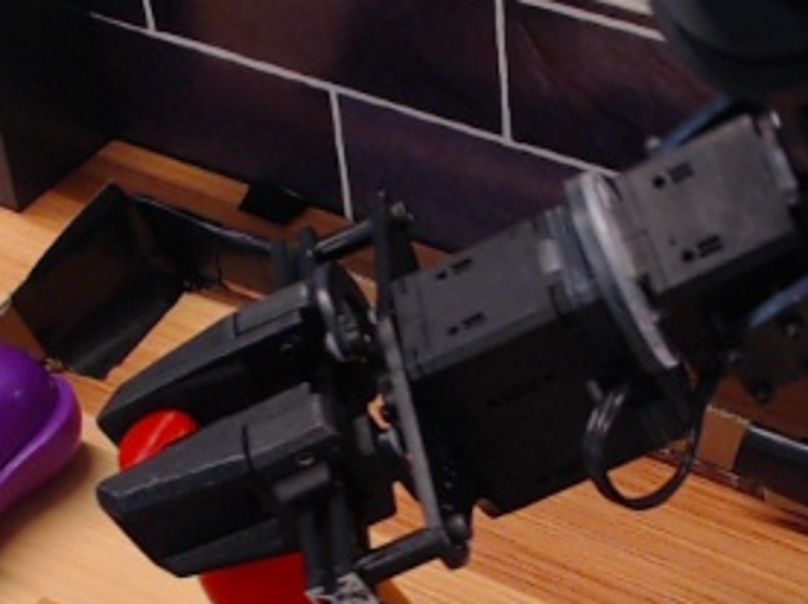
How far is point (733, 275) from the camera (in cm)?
32.0
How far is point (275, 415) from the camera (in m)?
0.329
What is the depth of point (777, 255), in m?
0.318
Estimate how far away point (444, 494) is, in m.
0.320
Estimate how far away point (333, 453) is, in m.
0.324
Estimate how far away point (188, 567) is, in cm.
35.0
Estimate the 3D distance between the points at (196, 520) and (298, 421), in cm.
3.4
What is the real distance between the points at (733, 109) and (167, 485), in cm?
12.7
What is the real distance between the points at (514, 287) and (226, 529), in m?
0.075
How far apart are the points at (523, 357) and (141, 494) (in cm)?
7.6
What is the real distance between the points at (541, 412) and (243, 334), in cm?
6.1
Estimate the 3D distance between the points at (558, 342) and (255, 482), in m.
0.062
